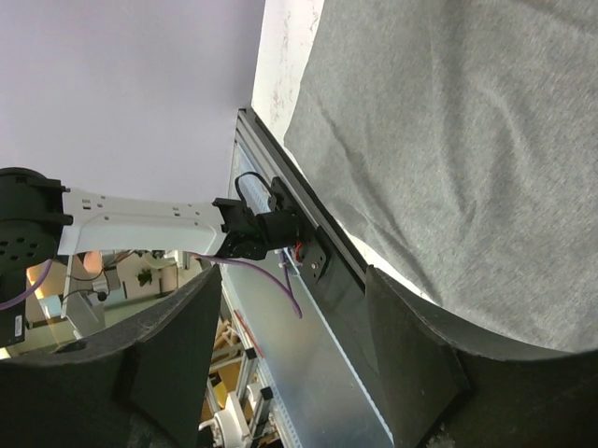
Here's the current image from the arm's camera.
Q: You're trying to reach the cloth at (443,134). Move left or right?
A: right
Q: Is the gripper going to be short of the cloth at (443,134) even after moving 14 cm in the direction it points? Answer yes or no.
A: yes
